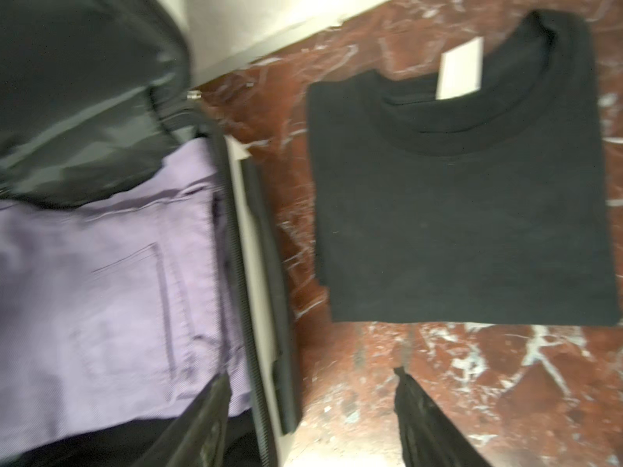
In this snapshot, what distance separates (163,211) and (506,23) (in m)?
0.376

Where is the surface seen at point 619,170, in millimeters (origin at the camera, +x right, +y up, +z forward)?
(252, 48, 220)

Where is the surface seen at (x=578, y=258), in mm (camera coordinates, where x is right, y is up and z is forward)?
(205, -18, 205)

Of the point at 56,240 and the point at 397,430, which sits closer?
the point at 397,430

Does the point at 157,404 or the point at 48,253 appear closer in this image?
the point at 157,404

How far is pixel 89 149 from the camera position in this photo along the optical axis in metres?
0.267

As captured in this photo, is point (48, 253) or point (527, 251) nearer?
point (527, 251)

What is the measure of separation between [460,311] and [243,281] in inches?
7.32

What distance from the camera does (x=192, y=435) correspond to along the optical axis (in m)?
0.066

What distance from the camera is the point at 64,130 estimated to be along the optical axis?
0.273 metres

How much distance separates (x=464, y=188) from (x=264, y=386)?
220 millimetres

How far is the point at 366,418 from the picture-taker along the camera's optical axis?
0.251 meters

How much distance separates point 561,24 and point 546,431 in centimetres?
30.8

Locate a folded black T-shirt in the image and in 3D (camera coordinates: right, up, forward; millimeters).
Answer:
[463,211], at (130, 18, 228)

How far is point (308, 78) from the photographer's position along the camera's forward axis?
32.0 cm

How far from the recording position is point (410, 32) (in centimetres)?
28.9

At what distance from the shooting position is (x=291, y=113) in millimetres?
319

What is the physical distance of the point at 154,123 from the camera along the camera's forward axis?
9.60 inches
